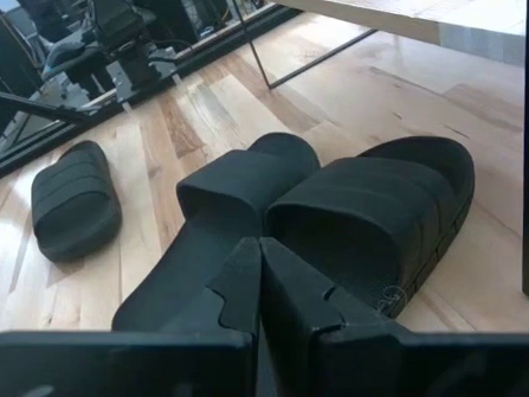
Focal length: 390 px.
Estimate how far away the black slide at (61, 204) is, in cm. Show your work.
True size ≈ 9.2 cm
Endpoints: (32, 213), (113, 190)
Size in the image = √((113 − 32)² + (213 − 190)²) = 84 px
Depth = focal length × true size ÷ size in the image = 390 × 9.2 ÷ 84 = 42.7 cm
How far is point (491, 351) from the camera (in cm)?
3.5
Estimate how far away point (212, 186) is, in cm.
29.8
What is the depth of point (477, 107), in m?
0.333
